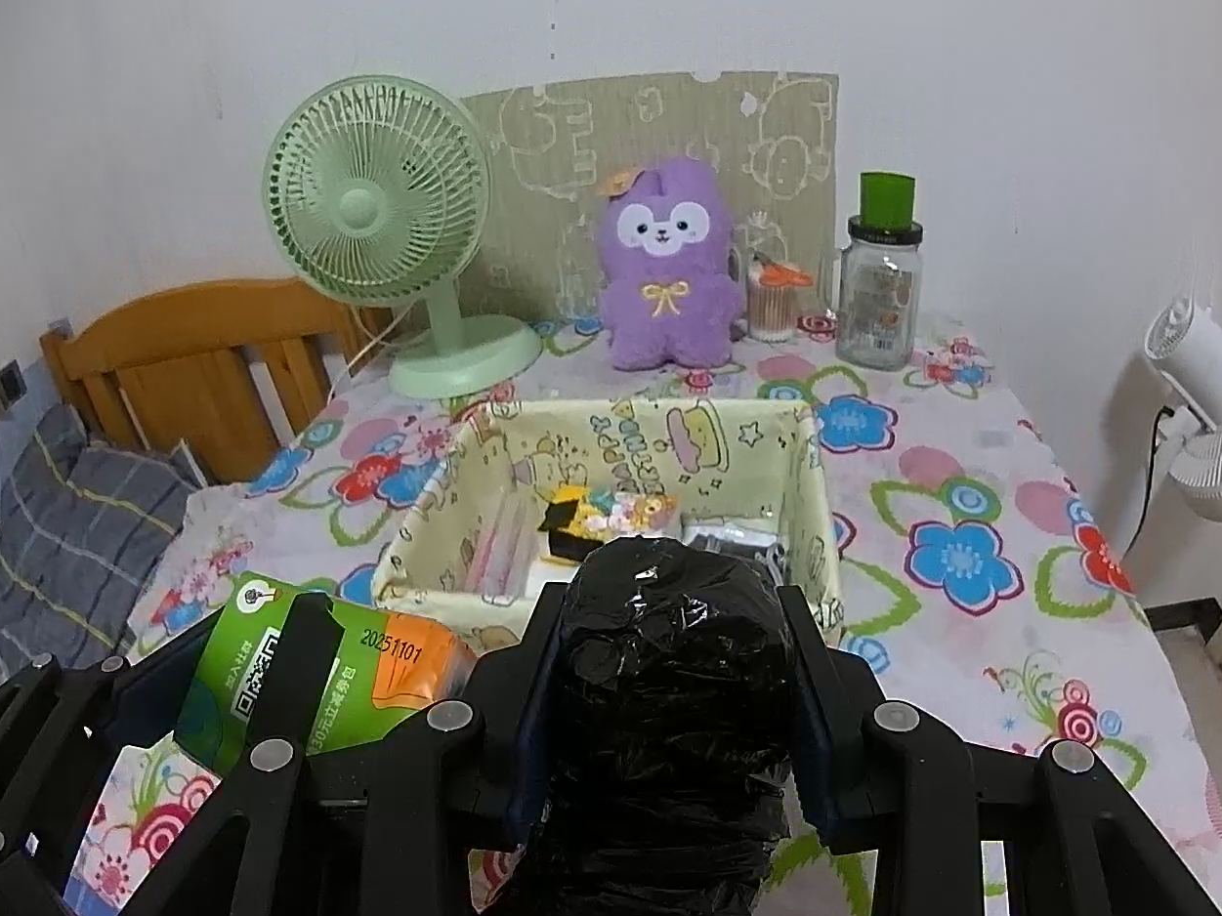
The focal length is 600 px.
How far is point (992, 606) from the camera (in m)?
0.32
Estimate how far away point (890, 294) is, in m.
0.52
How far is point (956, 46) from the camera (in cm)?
48.8
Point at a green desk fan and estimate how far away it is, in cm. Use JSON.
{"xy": [382, 221], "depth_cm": 42.9}
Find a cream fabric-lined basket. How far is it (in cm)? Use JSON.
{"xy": [442, 504], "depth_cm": 29.4}
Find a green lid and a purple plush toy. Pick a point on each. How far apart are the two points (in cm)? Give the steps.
Green lid: pixel (886, 203), depth ≈ 48.2 cm
Purple plush toy: pixel (665, 269), depth ≈ 55.3 cm
Offset across the image ≈ 20.4 cm
Depth offset = 55.3 - 48.2 = 7.1 cm
Distance = √(offset across the image² + depth offset²) = √(20.4² + 7.1²) = 21.6 cm
